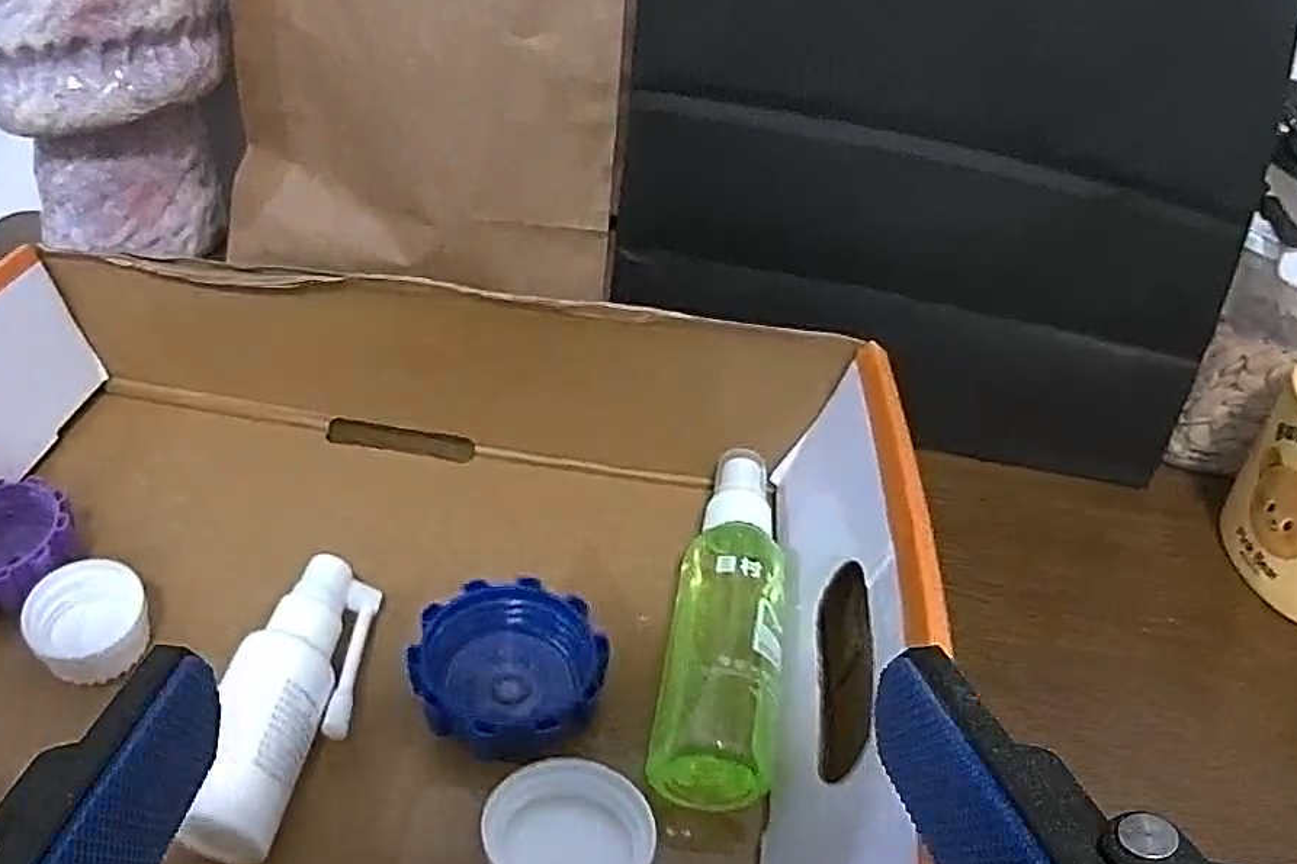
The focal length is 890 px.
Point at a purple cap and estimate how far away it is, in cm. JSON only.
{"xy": [9, 533], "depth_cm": 25.6}
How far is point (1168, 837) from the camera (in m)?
0.064
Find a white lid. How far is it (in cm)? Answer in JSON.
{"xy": [90, 612], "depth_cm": 23.7}
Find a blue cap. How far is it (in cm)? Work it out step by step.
Pixel: (509, 664)
Endpoints: (420, 631), (595, 704)
Apparent span = sqrt((595 - 420)^2 + (704 - 631)^2) = 190 px
True span ≈ 5.1 cm
Distance = focal length * true span / apparent span = 890 * 5.1 / 190 = 23.9 cm
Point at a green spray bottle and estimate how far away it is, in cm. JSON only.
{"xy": [719, 684], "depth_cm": 21.8}
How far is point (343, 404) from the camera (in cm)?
33.6
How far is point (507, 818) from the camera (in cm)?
19.7
